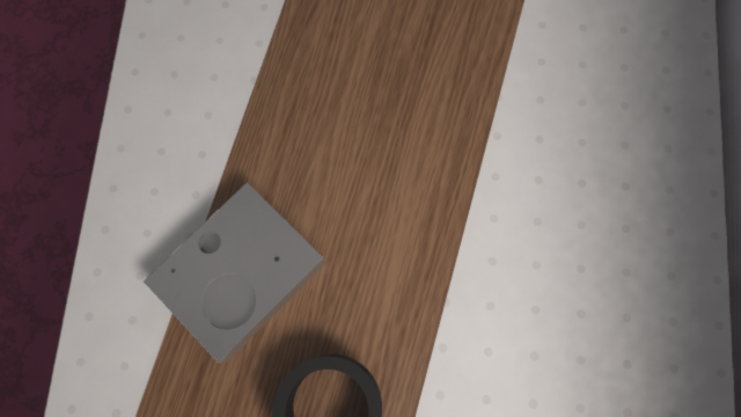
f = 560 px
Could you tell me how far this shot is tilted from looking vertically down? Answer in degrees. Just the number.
12
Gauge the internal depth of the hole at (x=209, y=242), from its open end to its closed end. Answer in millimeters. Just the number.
16
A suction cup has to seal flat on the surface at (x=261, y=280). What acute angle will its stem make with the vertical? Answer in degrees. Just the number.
0
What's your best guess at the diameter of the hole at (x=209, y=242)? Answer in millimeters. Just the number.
23
